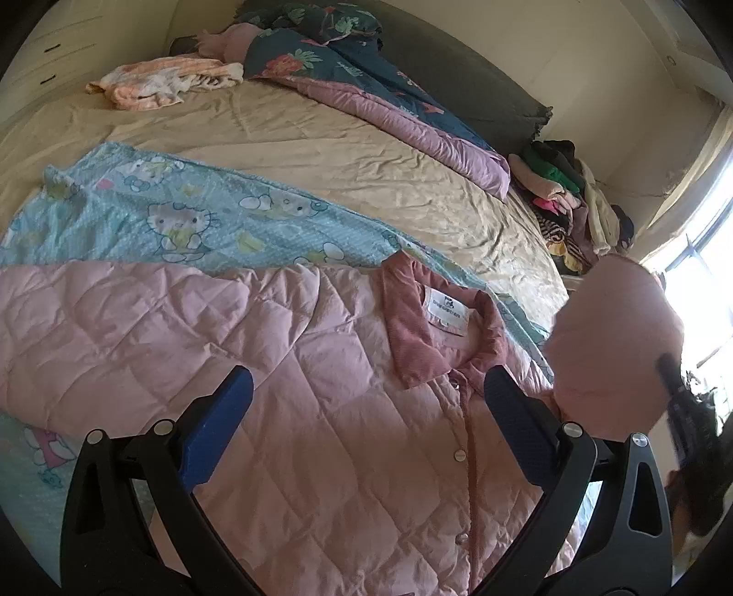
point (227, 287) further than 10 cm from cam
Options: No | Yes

Yes

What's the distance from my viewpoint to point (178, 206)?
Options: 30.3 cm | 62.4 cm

30.3 cm

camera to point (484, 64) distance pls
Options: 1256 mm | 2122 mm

1256 mm

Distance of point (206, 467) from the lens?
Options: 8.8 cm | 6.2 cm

6.2 cm

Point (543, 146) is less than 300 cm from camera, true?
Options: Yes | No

Yes

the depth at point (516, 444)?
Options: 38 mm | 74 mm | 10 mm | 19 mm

74 mm

